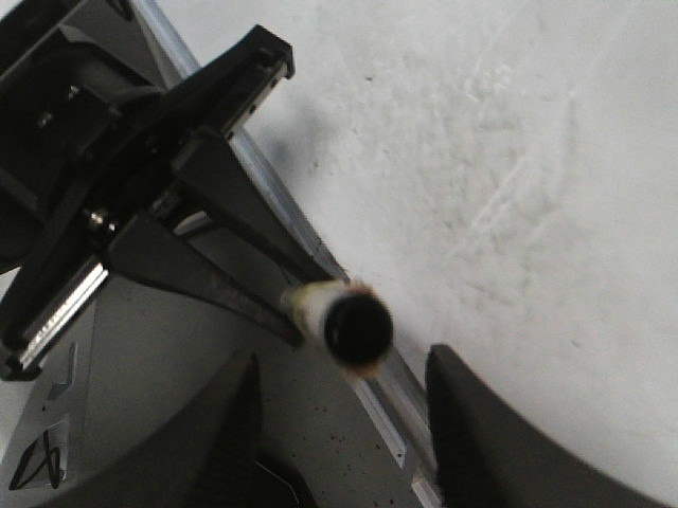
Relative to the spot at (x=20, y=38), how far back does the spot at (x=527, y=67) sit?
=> ~5cm
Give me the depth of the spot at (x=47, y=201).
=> ~17cm
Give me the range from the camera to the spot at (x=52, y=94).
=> ~18cm
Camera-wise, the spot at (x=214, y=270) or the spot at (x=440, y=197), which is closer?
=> the spot at (x=214, y=270)
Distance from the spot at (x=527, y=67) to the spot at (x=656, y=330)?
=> ~11cm
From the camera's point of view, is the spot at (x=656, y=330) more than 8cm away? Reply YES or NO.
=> YES
